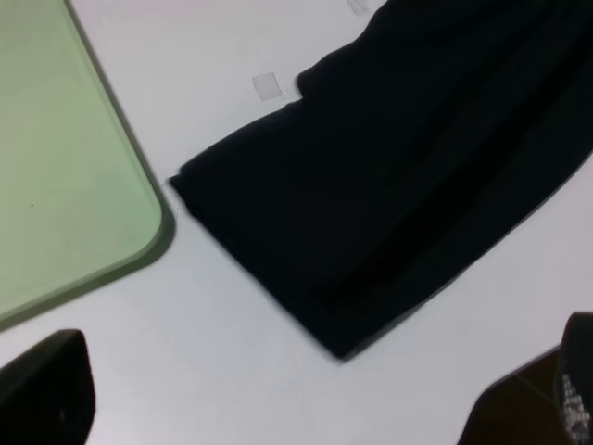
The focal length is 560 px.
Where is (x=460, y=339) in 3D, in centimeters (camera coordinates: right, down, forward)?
(10.5, 7.8, 36.4)

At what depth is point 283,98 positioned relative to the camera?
0.469 metres

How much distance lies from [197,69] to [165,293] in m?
0.206

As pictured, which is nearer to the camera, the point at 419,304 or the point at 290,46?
the point at 419,304

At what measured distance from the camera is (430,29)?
46.4 cm

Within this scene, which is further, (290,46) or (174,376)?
(290,46)

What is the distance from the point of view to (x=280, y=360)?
36.1 cm

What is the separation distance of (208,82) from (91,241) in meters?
0.169

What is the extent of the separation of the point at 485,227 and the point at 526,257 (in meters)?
0.034

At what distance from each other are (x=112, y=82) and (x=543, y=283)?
0.373 metres

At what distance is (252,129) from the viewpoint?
1.457ft

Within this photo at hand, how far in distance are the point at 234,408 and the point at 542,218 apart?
0.250 metres

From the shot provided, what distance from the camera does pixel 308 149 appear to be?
42.8 centimetres

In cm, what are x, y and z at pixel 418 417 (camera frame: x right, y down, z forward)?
(7.4, 11.9, 34.1)

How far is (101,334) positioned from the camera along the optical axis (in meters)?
0.374

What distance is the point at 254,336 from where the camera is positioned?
369 millimetres

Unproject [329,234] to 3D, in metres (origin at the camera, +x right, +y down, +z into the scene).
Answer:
(0.024, 0.011, 0.394)

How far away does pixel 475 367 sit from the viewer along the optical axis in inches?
13.98

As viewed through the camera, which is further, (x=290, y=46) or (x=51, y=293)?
(x=290, y=46)

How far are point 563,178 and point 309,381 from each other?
0.238 metres

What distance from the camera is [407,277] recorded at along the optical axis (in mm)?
384
